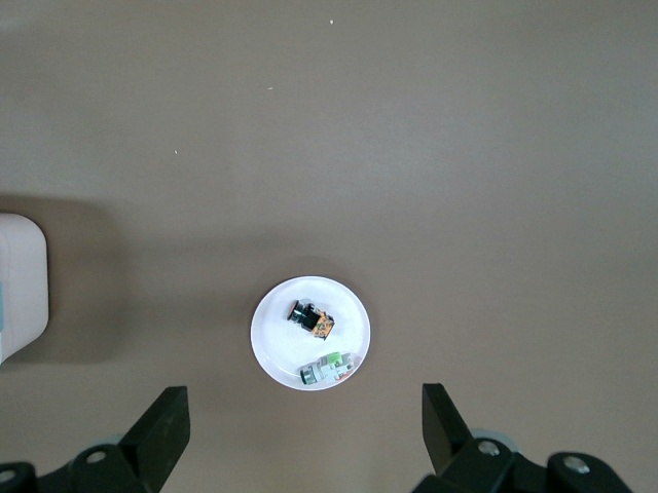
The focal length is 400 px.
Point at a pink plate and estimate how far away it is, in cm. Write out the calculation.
Position in the image: (277, 344)
Edges: (250, 333), (370, 333)
Size in the image = 370 − 250 = 120 px
Real size ≈ 18.7 cm
Depth = focal length × real size / size in the image = 400 × 18.7 / 120 = 62.3 cm
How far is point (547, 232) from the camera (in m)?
0.63
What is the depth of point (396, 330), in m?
0.64
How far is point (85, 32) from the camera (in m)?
0.56
